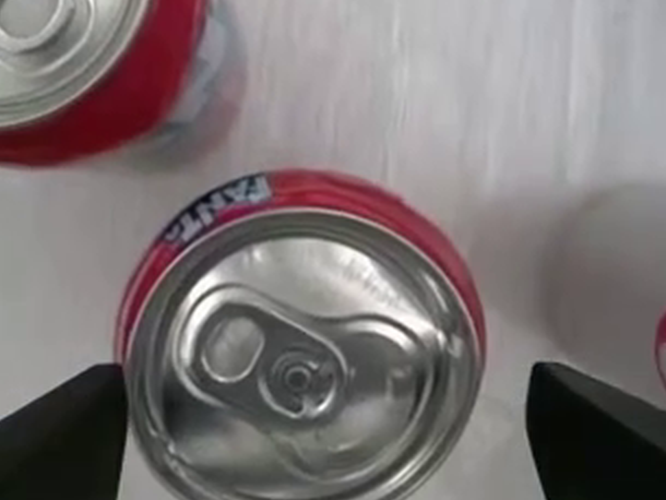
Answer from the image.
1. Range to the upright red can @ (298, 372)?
10.7 centimetres
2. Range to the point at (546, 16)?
23.2 centimetres
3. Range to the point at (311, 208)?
10.8 centimetres
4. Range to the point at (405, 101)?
23.3 centimetres
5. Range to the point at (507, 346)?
24.1 centimetres
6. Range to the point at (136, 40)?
10.7 centimetres
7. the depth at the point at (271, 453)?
10.9 centimetres
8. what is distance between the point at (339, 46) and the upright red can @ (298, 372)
14.9 centimetres
